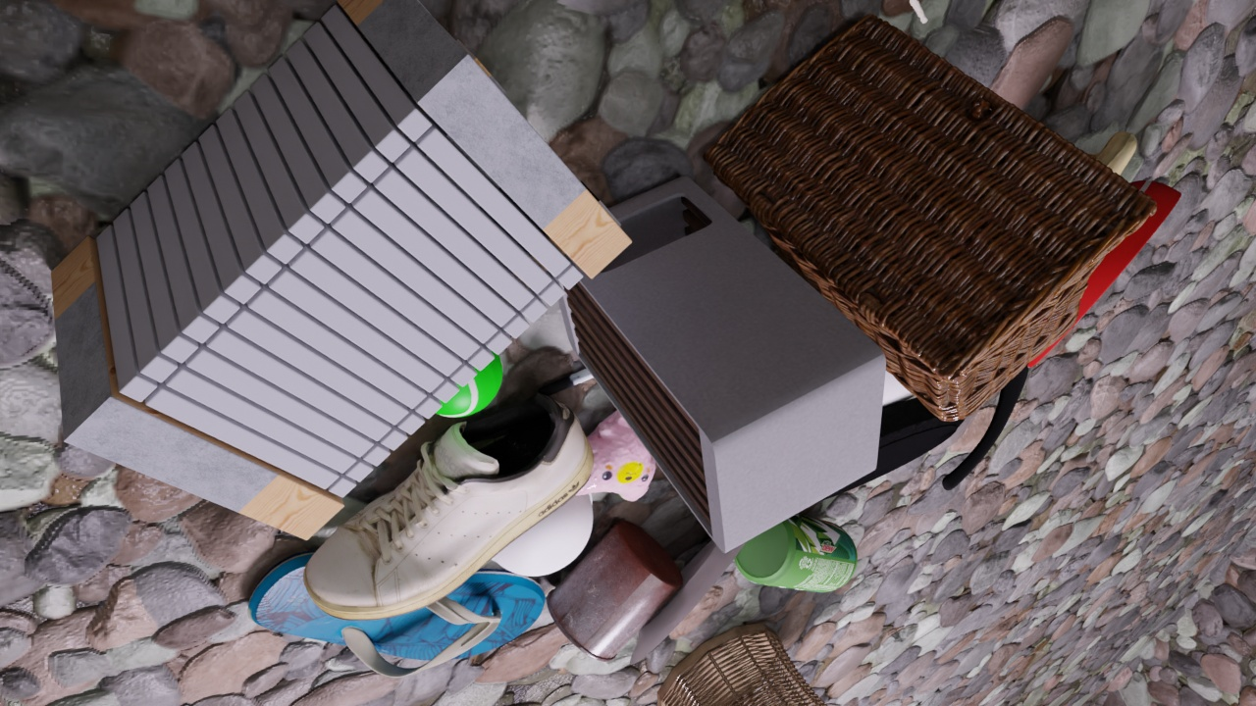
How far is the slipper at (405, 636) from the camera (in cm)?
78.4
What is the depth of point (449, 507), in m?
0.633
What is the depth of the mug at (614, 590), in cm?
89.0
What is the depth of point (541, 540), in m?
0.793
